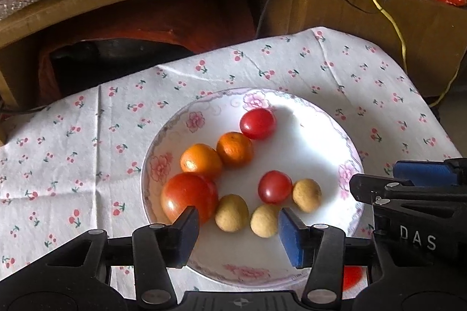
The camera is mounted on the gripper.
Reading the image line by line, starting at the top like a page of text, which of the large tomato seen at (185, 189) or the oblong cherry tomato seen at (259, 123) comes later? The large tomato
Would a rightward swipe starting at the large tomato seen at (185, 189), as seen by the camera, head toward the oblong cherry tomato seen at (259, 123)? Yes
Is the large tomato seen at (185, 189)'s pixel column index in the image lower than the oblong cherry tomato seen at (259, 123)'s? Yes
